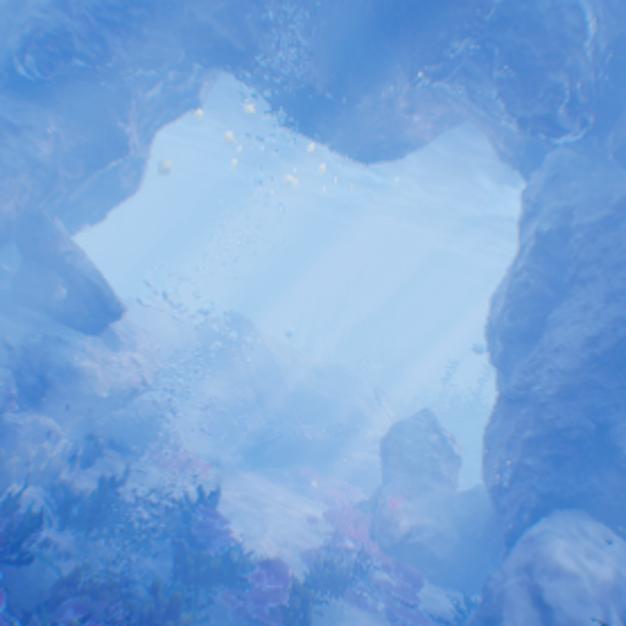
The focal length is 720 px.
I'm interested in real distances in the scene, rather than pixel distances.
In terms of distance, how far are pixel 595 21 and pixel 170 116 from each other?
36.1 feet

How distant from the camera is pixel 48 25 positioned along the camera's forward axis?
14861 millimetres

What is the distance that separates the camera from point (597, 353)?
13560 millimetres

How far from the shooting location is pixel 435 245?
203 ft

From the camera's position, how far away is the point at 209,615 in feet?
38.5

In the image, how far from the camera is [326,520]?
63.2 feet

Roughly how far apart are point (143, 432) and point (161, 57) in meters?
9.58

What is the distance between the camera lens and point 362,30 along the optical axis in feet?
53.7

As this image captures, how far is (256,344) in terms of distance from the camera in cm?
3013

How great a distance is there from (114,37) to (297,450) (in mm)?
15186

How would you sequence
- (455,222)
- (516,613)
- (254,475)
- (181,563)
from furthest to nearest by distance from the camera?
(455,222), (254,475), (181,563), (516,613)

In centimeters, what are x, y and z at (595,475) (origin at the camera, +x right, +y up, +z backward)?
(545, -317, -1347)

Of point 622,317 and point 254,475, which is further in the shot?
point 254,475

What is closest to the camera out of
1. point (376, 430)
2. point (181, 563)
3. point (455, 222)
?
point (181, 563)

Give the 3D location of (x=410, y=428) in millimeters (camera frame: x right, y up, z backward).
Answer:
(2707, -3257, -19567)

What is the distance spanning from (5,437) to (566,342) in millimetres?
11392

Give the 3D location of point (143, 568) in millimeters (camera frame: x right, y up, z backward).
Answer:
(-3080, -4725, -12887)

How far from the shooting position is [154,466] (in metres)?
19.3

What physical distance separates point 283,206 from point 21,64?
5559cm

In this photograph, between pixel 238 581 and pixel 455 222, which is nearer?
pixel 238 581

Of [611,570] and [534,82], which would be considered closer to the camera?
[611,570]

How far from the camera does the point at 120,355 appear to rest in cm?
1814

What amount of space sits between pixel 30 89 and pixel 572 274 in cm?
1225
